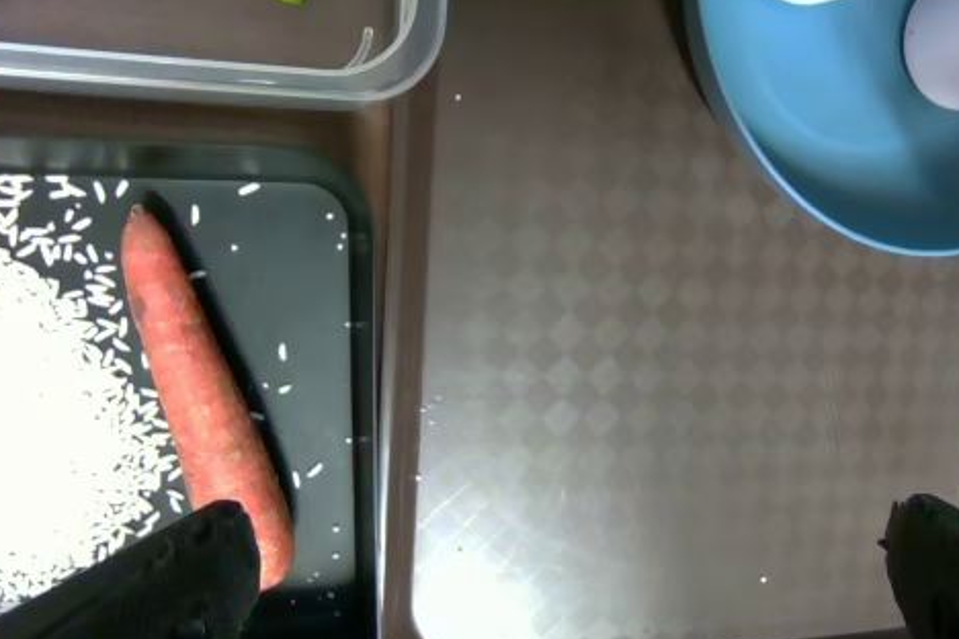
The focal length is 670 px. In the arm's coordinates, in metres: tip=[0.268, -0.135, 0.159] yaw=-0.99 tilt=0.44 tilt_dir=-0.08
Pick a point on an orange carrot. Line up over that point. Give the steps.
Orange carrot: at (218, 441)
Spot straight below the gripper: (444, 337)
Error right in the picture ≈ -0.075 m
Error up in the picture ≈ -0.029 m
Picture right, in the arm's axes = (cos(yaw), sin(yaw)) = (cos(-0.99), sin(-0.99)) = (0.549, -0.836)
Picture up, in the arm's axes = (-sin(yaw), cos(yaw)) = (0.836, 0.549)
Move = error right · picture right + error up · picture up = -0.075 · (0.549, -0.836) + (-0.029) · (0.836, 0.549) = (-0.065, 0.047) m
Goal = tip + move = (0.268, -0.135) + (-0.065, 0.047) = (0.203, -0.088) m
Length of the move = √((-0.065)² + 0.047²) = 0.080 m
Already lined up (within 0.02 m)? 0.080 ≥ 0.02, so no
